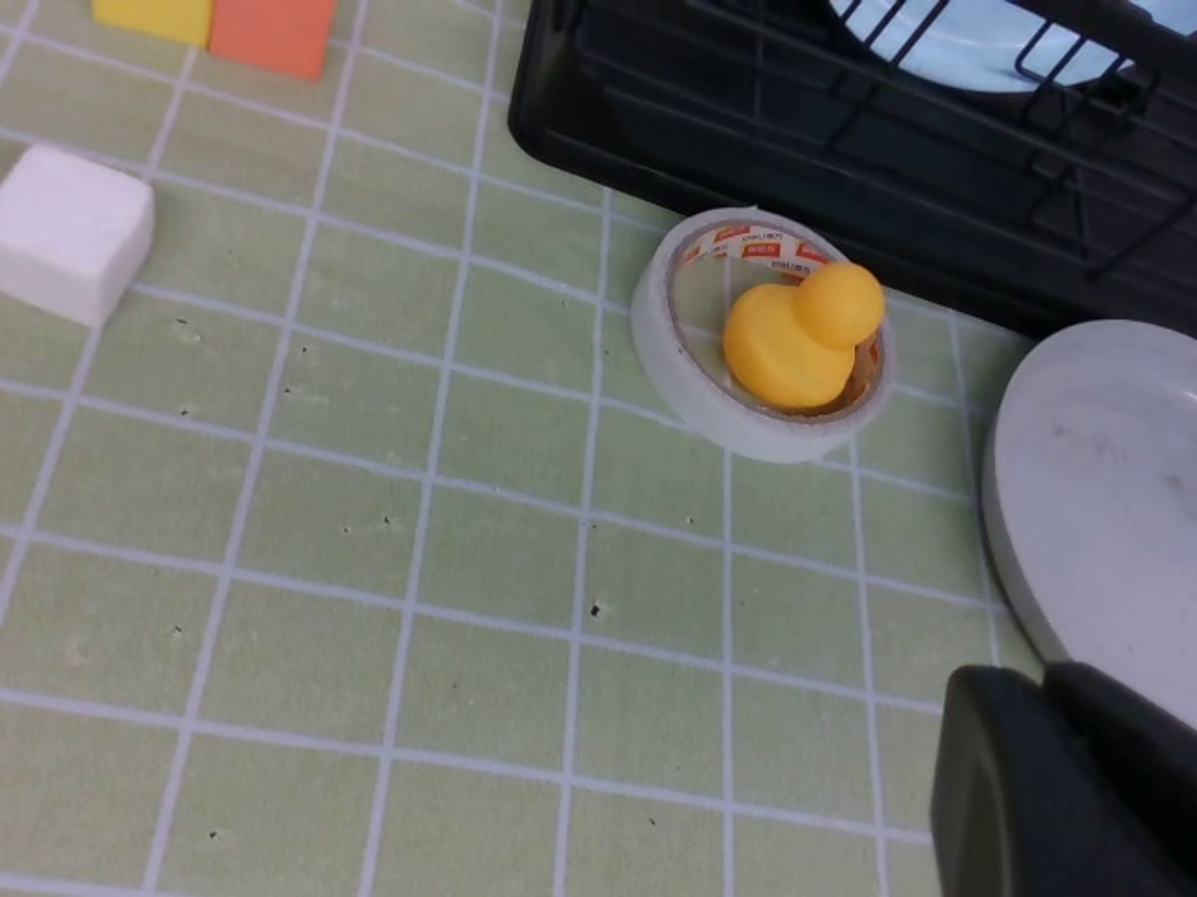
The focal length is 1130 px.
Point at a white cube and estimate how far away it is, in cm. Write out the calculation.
Pixel: (77, 219)
Endpoints: (41, 307), (94, 163)
Apparent size = √((94 − 41)² + (307 − 163)²) = 153 px
Real size ≈ 4.4 cm
Depth = focal length × real size ÷ apparent size = 1130 × 4.4 ÷ 153 = 32.5 cm
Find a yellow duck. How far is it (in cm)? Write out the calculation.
Pixel: (792, 337)
Endpoints: (727, 365), (881, 318)
Apparent size = √((881 − 727)² + (365 − 318)²) = 161 px
Real size ≈ 5.5 cm
Depth = focal length × real size ÷ apparent size = 1130 × 5.5 ÷ 161 = 38.6 cm
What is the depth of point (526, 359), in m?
0.384
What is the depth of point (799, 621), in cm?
37.2
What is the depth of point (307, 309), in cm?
36.2
